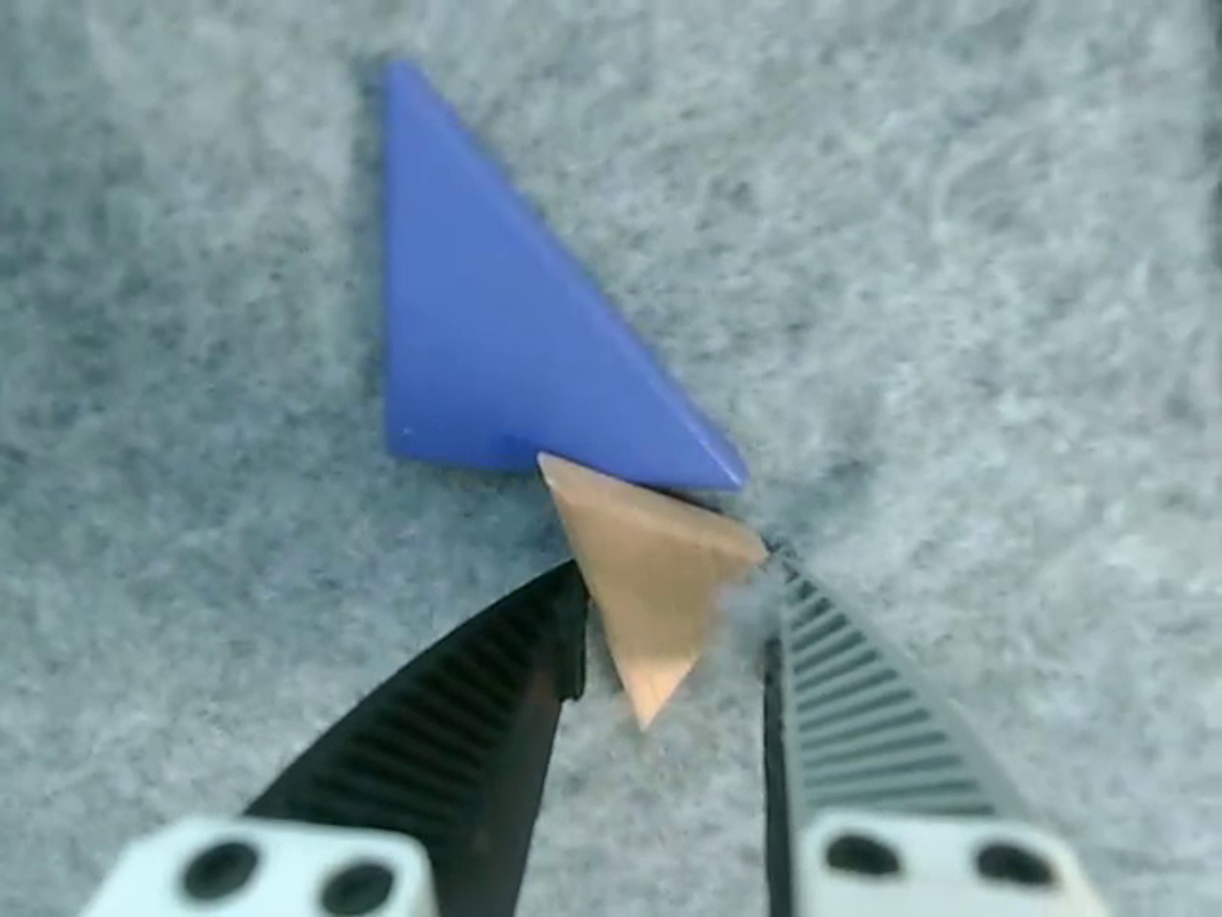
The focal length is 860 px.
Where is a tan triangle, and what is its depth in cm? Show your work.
Pixel: (655, 554)
Edges: (591, 591), (748, 531)
Size in the image = √((748 − 591)² + (591 − 531)²) = 168 px
Actual size ≈ 2.3 cm
Depth = focal length × actual size / size in the image = 860 × 2.3 / 168 = 11.8 cm
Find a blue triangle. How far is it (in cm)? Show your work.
Pixel: (516, 363)
Edges: (387, 424), (579, 264)
Size in the image = √((579 − 387)² + (424 − 264)²) = 250 px
Actual size ≈ 3.4 cm
Depth = focal length × actual size / size in the image = 860 × 3.4 / 250 = 11.7 cm
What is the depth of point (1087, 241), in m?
0.105
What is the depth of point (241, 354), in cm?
11.8
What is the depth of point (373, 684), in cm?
13.5
